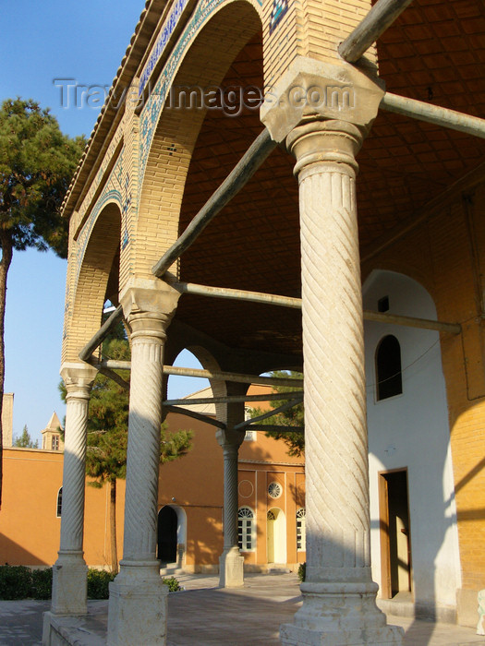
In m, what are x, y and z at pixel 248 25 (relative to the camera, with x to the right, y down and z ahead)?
(0.05, -2.74, 6.23)

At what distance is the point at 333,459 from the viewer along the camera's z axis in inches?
149

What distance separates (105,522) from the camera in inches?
883

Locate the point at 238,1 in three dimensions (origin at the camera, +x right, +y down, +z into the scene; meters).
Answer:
(-0.03, -2.76, 5.81)

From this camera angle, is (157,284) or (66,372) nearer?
(157,284)

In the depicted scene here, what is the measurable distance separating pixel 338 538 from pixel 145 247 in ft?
16.2

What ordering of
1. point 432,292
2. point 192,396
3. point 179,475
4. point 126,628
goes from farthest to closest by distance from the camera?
point 192,396
point 179,475
point 432,292
point 126,628

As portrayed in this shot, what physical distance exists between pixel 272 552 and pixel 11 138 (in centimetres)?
1762

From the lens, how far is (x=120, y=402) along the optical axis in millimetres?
17625

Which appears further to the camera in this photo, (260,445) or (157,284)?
(260,445)

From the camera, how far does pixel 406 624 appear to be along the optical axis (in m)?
8.12

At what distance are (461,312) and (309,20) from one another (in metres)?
5.25

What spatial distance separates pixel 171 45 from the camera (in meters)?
7.40

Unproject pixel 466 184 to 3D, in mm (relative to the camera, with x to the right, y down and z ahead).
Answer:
(2927, -1813, 8820)

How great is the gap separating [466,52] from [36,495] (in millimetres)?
19218

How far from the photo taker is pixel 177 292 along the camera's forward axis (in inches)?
310

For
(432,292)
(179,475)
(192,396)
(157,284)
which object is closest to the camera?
(157,284)

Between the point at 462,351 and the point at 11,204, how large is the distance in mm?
12217

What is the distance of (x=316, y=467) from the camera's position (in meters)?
3.85

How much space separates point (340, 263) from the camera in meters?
4.10

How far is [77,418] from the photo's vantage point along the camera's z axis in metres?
10.6

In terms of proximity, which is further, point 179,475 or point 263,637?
point 179,475

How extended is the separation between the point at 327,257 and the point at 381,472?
6.56 metres
